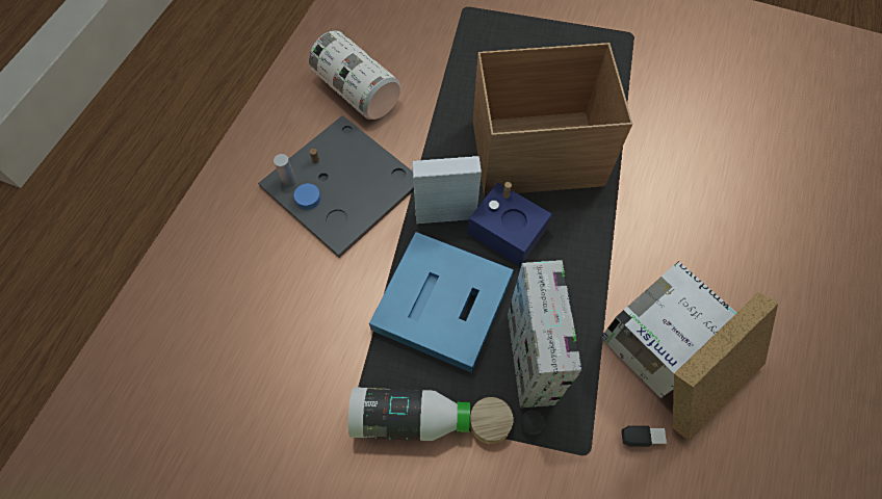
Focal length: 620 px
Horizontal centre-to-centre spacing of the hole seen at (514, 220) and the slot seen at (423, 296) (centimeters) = 14
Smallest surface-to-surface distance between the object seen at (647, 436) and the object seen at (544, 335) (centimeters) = 7
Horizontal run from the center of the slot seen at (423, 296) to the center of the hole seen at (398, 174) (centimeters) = 18
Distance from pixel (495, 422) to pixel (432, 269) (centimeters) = 19
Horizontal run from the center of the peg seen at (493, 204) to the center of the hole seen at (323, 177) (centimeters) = 22
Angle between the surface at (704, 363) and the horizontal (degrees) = 23
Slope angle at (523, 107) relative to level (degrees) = 90
